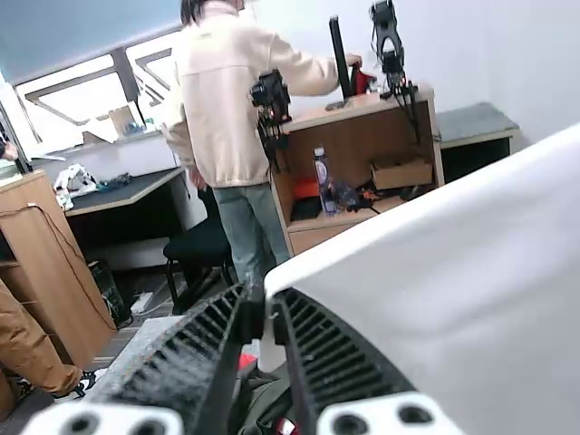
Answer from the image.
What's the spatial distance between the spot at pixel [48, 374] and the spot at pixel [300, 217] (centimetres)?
Straight line: 109.9 centimetres.
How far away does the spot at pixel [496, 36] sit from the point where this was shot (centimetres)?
170.7 centimetres from the camera.
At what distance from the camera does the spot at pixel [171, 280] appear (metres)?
2.089 metres.
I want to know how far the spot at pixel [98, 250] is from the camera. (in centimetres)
Looks like 243.1 centimetres.
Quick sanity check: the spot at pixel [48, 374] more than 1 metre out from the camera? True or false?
true
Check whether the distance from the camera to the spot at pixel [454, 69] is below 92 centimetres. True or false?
false
